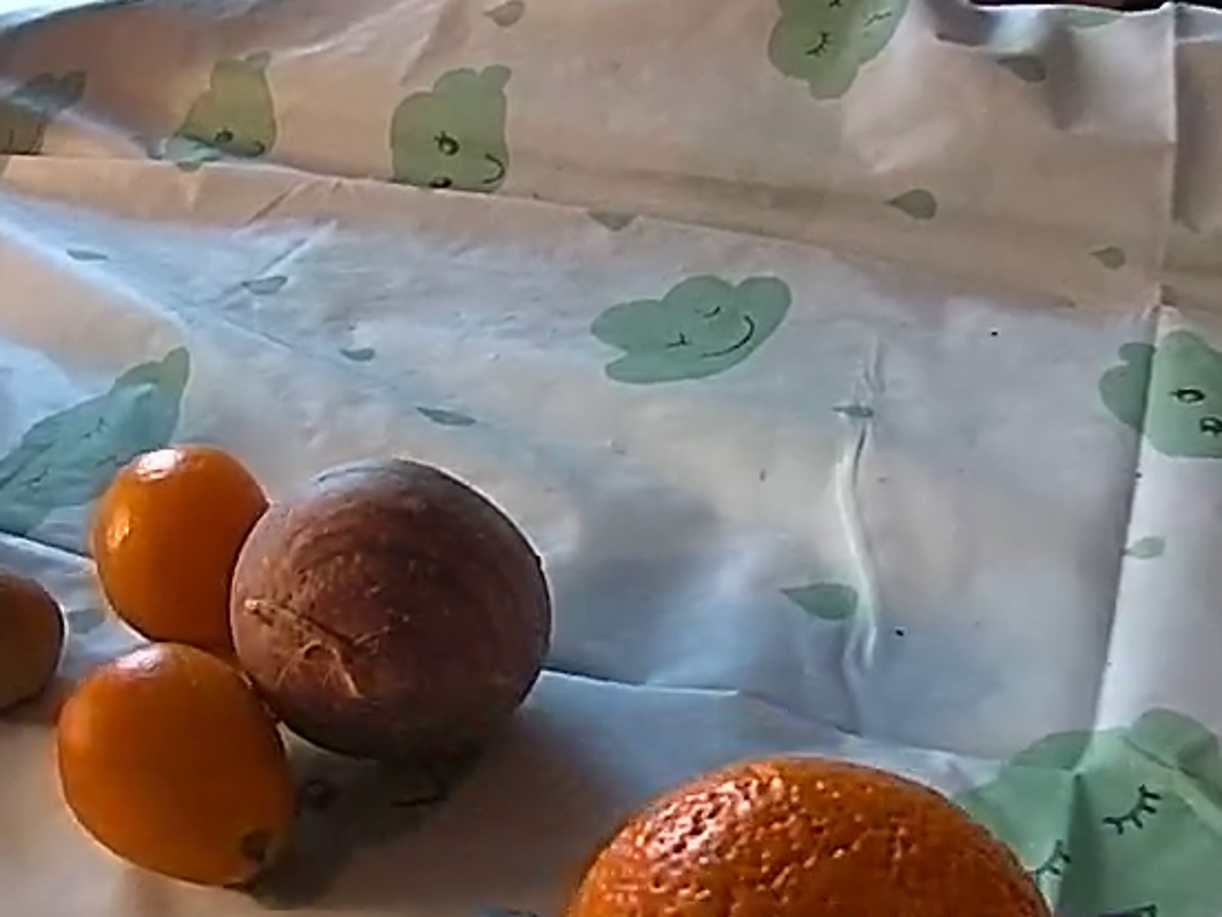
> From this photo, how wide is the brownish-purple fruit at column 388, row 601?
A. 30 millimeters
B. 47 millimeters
B
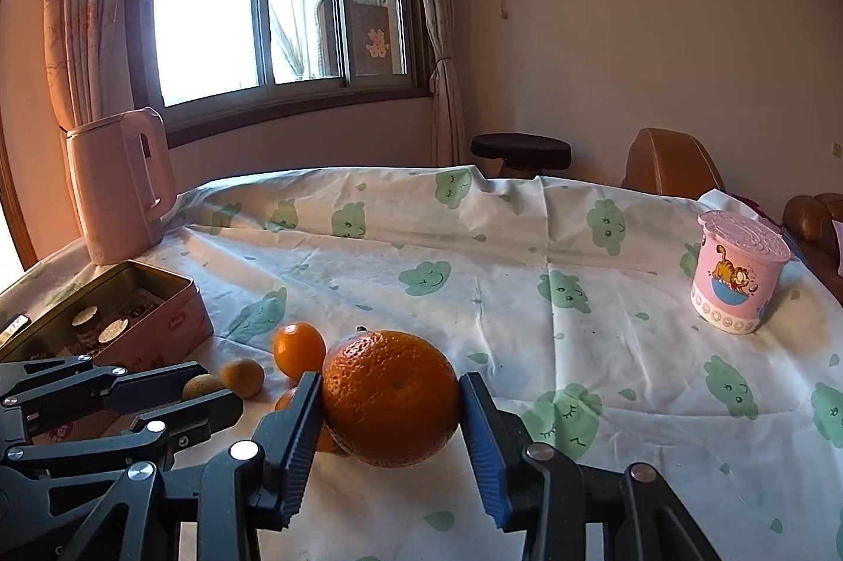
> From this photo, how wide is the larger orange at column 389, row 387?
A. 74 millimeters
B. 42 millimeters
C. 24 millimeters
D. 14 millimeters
B
